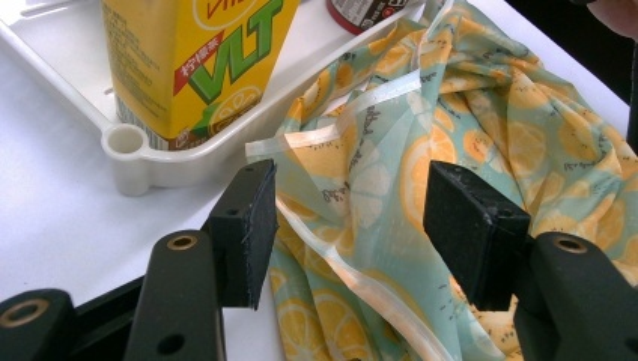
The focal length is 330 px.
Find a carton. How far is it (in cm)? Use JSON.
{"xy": [196, 48], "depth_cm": 11.6}
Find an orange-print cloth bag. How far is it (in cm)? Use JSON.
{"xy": [458, 101], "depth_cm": 30.1}
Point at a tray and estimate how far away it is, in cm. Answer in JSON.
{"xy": [51, 30], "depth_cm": 17.9}
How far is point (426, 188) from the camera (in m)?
0.116
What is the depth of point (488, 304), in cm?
7.6
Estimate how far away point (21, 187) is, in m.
0.144
